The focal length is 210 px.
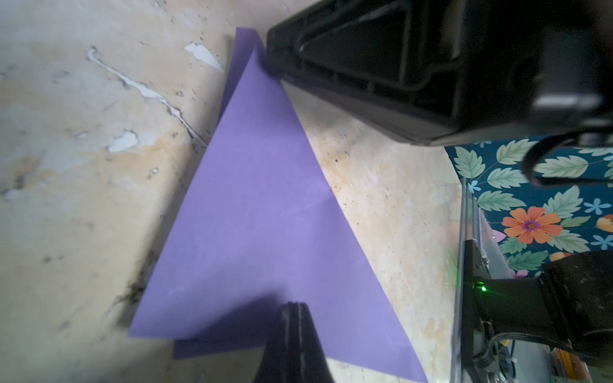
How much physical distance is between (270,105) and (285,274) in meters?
0.083

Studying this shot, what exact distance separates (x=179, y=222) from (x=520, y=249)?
727 mm

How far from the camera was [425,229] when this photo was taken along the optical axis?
0.244 m

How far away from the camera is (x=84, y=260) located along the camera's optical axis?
6.4 centimetres

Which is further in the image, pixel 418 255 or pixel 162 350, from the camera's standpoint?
pixel 418 255

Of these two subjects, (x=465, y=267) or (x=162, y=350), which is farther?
(x=465, y=267)

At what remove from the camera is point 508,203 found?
47.3 cm

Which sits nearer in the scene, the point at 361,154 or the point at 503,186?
the point at 361,154

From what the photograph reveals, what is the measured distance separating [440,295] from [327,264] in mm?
176

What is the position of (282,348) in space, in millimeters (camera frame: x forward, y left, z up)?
(68, 5, -47)

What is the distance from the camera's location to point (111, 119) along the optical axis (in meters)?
0.078

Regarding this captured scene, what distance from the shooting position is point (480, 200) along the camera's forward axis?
1.612 feet

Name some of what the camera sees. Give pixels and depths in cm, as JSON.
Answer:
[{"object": "paper", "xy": [259, 215], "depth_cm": 10.0}]

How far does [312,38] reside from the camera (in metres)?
0.080

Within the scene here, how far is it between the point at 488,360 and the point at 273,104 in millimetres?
305

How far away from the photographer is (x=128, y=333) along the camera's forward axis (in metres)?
0.065

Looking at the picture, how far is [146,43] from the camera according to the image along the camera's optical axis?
9.3cm

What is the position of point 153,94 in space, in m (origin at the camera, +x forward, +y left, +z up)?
(0.089, 0.060, 0.038)
